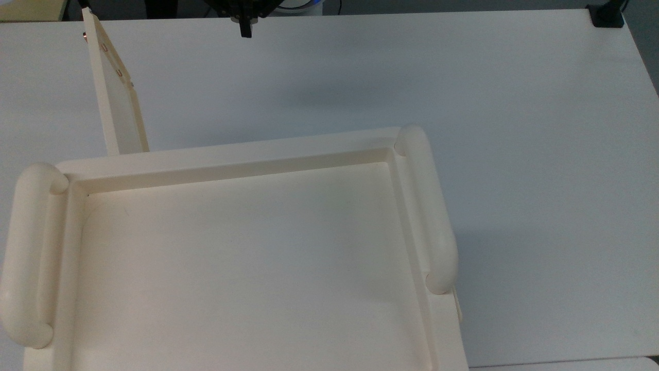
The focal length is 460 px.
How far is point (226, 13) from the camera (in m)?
0.63
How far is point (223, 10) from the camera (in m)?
0.62
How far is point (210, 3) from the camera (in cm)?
61.3
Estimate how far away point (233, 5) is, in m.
0.61
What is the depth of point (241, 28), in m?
0.65
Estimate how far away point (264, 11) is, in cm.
62.3
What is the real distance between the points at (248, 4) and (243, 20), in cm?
4.0
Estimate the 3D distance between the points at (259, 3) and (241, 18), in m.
0.03
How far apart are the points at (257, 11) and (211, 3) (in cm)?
6.0
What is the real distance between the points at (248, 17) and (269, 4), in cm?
3.9
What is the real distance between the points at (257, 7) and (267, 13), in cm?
1.8
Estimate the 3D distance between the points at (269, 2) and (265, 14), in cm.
2.2
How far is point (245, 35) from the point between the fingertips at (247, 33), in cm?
1.0
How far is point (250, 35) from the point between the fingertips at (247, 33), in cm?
1.5
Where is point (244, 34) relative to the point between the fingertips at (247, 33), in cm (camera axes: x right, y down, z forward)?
-0.2, 0.6, -1.4
